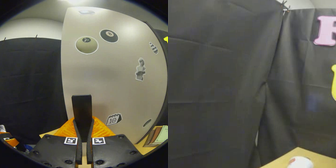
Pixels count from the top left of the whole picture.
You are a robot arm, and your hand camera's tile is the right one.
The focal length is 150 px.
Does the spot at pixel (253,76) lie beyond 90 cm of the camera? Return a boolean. True
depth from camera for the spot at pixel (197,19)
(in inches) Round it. 36 in
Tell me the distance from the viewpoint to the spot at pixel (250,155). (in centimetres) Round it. 113 cm
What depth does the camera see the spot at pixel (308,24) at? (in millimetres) 1103 mm
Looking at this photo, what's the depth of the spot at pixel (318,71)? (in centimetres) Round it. 98 cm
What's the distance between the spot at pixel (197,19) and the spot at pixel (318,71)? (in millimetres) 948 mm
